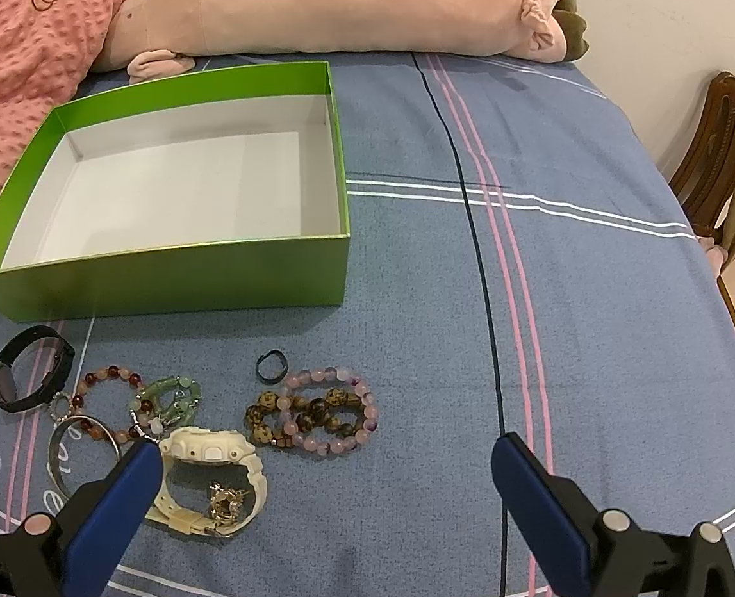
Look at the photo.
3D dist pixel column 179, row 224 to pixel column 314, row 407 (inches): 7
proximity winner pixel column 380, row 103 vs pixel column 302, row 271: pixel column 302, row 271
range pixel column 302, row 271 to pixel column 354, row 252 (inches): 3
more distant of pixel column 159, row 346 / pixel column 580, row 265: pixel column 580, row 265
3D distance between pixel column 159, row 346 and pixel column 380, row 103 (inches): 13
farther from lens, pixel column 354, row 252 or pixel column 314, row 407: pixel column 354, row 252
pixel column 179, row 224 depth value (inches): 11
